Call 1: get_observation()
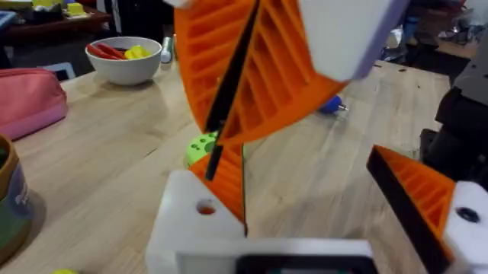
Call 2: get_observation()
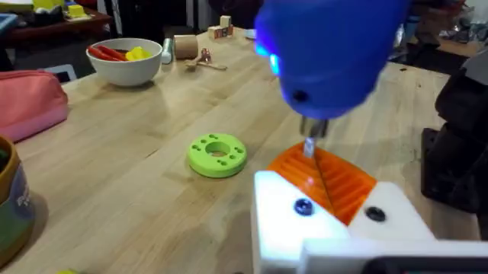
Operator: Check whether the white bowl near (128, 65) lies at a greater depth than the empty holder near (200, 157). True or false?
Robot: True
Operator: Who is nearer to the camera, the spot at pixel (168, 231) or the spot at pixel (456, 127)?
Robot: When the spot at pixel (168, 231) and the spot at pixel (456, 127) are compared by distance to the camera, the closer is the spot at pixel (168, 231).
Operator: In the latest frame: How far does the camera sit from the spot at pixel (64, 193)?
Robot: The depth of the spot at pixel (64, 193) is 14.2 in.
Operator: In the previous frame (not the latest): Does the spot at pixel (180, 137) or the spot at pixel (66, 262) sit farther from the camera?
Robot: Of the spot at pixel (180, 137) and the spot at pixel (66, 262), the one with the larger depth is the spot at pixel (180, 137).
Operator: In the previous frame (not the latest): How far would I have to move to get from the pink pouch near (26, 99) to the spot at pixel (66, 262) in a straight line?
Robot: Straight-line distance, the pink pouch near (26, 99) to the spot at pixel (66, 262): 11.4 in.
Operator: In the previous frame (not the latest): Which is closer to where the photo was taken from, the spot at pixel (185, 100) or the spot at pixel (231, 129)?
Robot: Weighing the spot at pixel (185, 100) against the spot at pixel (231, 129) for camera distance, the nearer is the spot at pixel (231, 129).
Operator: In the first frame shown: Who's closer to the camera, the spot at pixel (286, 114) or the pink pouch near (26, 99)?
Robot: Out of the spot at pixel (286, 114) and the pink pouch near (26, 99), closest to the camera is the spot at pixel (286, 114).
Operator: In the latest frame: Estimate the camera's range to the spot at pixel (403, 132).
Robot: The distance between the camera and the spot at pixel (403, 132) comes out to 21.2 in.
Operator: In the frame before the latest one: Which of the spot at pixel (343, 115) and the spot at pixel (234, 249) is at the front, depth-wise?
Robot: Of the spot at pixel (343, 115) and the spot at pixel (234, 249), the shallower in depth is the spot at pixel (234, 249).
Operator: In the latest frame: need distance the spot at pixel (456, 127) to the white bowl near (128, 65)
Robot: distance from the spot at pixel (456, 127) to the white bowl near (128, 65) is roughly 22.1 in
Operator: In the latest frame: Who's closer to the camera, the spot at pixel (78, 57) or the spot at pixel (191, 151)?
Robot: Of the spot at pixel (78, 57) and the spot at pixel (191, 151), the shallower in depth is the spot at pixel (191, 151).
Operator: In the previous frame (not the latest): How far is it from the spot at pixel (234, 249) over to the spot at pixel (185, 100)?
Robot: The spot at pixel (234, 249) and the spot at pixel (185, 100) are 19.9 in apart.
